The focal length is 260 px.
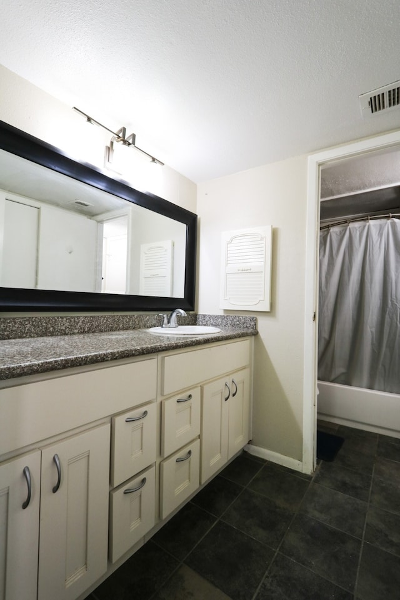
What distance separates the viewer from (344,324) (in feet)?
8.09

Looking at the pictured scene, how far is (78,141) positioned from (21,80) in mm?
292

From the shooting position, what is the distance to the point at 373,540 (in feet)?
3.72

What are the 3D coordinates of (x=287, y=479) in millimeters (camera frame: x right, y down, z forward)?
(524, 1071, 1566)

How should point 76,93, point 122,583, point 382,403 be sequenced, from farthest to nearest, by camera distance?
point 382,403
point 76,93
point 122,583

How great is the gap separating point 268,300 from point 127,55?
1.42 meters

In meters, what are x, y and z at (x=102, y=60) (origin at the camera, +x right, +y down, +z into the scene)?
(-0.40, -0.97, 1.07)

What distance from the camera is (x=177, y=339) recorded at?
4.15 ft

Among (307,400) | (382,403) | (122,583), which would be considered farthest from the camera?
(382,403)

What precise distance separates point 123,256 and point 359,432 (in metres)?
2.32

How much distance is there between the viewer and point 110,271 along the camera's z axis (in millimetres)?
1508

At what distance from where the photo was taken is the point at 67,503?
0.77m

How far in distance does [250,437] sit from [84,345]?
4.58 feet

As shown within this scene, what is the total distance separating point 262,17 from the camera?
0.90 meters

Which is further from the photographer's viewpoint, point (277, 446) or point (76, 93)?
point (277, 446)

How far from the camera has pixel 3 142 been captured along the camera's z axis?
107 cm

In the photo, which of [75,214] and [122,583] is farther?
[75,214]

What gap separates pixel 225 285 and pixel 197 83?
1.17 meters

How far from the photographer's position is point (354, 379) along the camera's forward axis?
2.38 meters

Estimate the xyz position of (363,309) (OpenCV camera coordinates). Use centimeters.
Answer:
(147, 8, 237)

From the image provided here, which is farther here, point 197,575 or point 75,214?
point 75,214

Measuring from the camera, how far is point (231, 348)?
1565 millimetres

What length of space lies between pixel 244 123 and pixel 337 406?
7.65 ft
